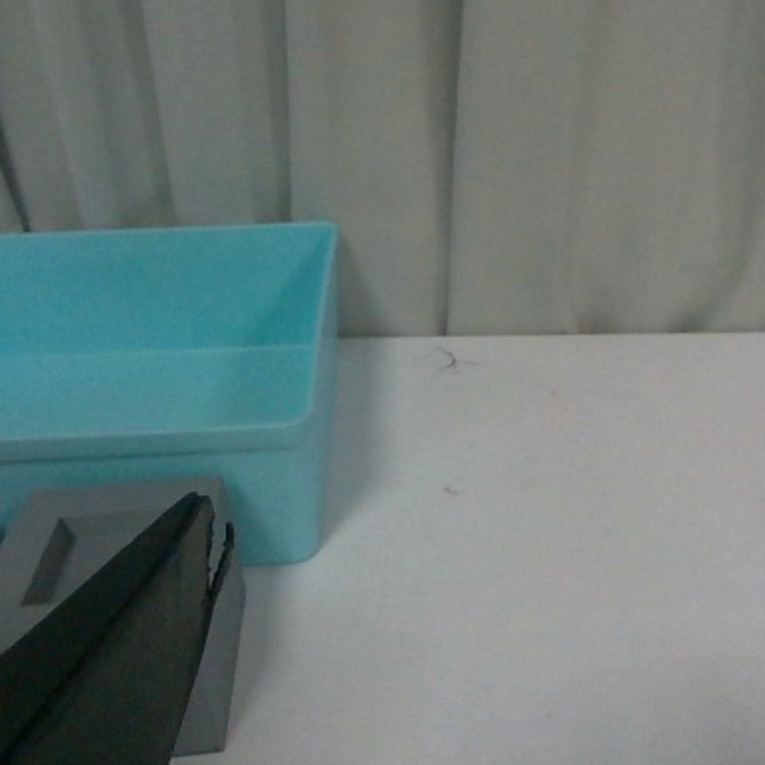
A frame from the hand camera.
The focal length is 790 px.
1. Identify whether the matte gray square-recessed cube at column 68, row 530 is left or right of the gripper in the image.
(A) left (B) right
A
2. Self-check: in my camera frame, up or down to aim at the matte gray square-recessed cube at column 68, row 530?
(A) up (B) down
B
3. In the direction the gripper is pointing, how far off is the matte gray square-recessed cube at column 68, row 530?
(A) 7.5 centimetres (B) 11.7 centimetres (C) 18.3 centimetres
C
